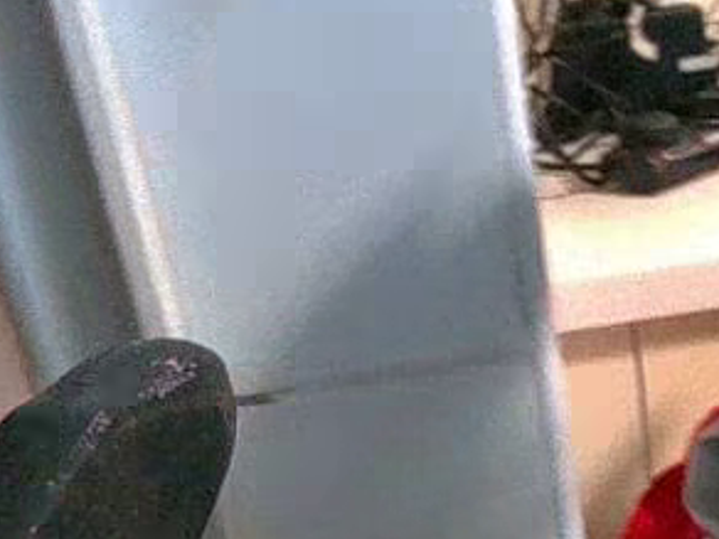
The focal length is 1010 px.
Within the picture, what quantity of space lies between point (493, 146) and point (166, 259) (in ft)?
0.392

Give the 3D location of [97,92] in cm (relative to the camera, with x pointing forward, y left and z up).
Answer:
(33.2, 8.3, 5.7)

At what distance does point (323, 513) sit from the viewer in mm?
387

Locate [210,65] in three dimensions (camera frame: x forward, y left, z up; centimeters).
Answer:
(33.6, 4.8, 6.7)

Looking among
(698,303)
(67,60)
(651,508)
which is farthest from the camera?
(698,303)

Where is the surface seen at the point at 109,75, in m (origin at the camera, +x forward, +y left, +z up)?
(0.336, 0.080, 0.063)

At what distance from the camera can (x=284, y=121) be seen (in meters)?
0.341

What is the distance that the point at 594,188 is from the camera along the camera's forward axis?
78.4 centimetres

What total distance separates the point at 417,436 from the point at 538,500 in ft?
0.183

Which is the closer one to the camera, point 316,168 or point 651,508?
point 316,168

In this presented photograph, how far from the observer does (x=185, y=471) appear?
9.0cm

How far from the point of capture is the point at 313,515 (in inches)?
15.26

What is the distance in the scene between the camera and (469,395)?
0.371m

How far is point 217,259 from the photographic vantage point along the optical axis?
14.01 inches

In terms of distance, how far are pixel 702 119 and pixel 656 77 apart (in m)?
0.108

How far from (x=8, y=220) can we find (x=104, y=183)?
0.034 m

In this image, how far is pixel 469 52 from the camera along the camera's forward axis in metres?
0.333

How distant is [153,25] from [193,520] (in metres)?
0.266

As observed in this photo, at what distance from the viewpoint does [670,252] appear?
0.632 metres

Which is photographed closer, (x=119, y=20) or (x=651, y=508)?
(x=119, y=20)

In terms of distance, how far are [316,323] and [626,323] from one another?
1.037 feet

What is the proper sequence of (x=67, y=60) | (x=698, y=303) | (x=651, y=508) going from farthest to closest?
(x=698, y=303)
(x=651, y=508)
(x=67, y=60)
